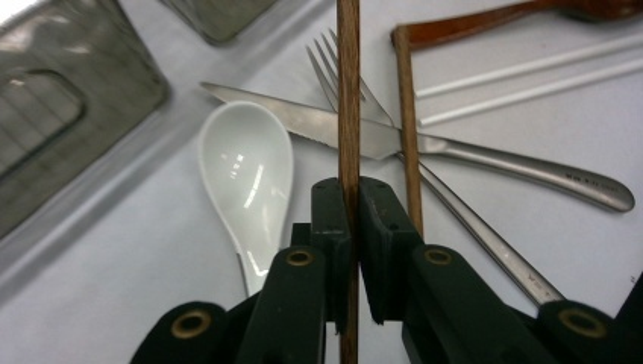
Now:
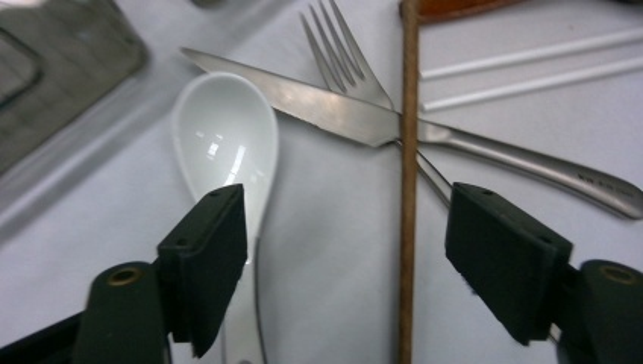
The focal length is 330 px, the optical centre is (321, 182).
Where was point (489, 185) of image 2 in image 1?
[486, 189]
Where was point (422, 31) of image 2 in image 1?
[413, 56]
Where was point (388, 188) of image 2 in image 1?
hidden
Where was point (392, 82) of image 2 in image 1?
[390, 102]
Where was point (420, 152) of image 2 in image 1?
[422, 162]
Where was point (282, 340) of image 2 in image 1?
hidden
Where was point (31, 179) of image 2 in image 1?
[67, 208]
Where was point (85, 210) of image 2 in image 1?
[118, 233]
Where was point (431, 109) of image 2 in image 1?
[427, 124]
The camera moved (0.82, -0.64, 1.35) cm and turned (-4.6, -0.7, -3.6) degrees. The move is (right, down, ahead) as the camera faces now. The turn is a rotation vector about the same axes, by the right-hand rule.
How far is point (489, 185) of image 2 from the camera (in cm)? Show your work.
In image 1: (486, 189)
Lens distortion: small
Without the rotation = (486, 189) rotated by (4.6, 0.7, 3.6) degrees = (491, 173)
Shift in y = 173 − 185 = -12 px
Pixels from centre = 173 − 182 = -9 px
Depth = (focal length × move down − pixels from centre × move ahead) ÷ shift = (330 × (-0.64) − (-9) × 1.35) ÷ (-12) = (-211.2 − (-12.15)) ÷ (-12) = -199.05 ÷ (-12) = 16.6 cm
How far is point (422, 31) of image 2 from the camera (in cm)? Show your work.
In image 1: (413, 56)
Lens distortion: small
Without the rotation = (413, 56) rotated by (4.6, 0.7, 3.6) degrees = (429, 31)
Shift in x = 429 − 422 = 7 px, too small to triangulate
Depth by eye ≈ 17.0 cm
